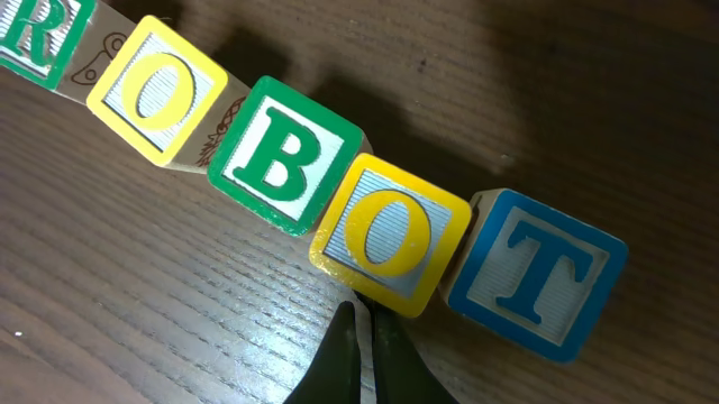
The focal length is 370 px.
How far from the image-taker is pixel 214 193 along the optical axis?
0.121 meters

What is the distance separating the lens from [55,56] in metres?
0.096

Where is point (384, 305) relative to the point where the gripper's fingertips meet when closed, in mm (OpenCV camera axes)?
(7, -10, -11)

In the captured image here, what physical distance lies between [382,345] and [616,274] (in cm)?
5.3

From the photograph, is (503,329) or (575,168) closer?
(503,329)

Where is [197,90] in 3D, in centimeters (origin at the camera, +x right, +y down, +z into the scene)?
(-4.0, -2.8, 9.1)

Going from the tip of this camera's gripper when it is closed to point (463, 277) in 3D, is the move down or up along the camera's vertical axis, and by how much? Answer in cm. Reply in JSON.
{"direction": "up", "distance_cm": 1.8}

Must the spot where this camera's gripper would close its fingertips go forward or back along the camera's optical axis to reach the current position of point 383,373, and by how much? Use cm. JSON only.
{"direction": "back", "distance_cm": 3.4}

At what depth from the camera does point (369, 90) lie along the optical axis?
11.5cm

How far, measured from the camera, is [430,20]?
0.372ft

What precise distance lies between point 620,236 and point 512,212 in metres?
0.050

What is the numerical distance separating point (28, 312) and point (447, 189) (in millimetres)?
152

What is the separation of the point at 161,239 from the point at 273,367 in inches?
2.25

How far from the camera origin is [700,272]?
0.103 meters

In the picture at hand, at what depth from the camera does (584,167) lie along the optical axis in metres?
0.107

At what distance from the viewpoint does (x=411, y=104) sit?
0.373 feet

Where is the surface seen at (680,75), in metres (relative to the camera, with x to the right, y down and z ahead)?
(0.094, -0.036, 0.104)

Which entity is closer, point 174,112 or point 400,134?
point 174,112

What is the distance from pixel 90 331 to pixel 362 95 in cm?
12.3

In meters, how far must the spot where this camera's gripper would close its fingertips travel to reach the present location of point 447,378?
0.038

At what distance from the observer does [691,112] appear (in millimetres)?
104

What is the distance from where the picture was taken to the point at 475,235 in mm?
83

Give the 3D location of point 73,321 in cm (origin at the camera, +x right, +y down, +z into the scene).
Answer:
(-9.9, 4.3, 12.7)

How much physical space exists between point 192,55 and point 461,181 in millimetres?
82

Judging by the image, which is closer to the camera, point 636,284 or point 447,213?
point 447,213
